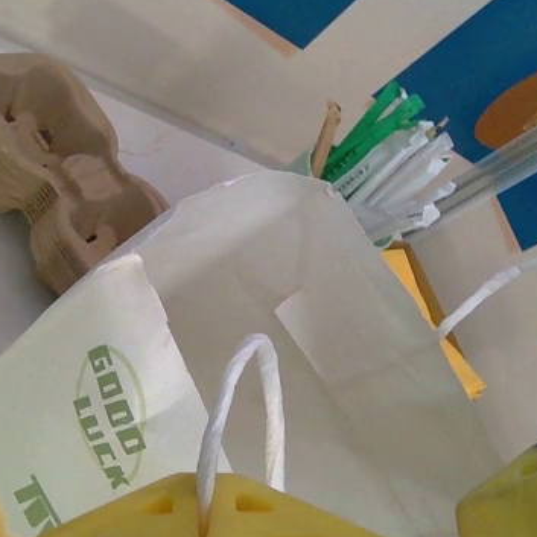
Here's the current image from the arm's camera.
> 3.5 cm forward along the gripper axis — would that still leave it short of the paper bag at (60, 437)?
yes
> What is the lateral distance, with direction, from the gripper tips to the paper bag at (60, 437)? Give it in cm.
3.9 to the left
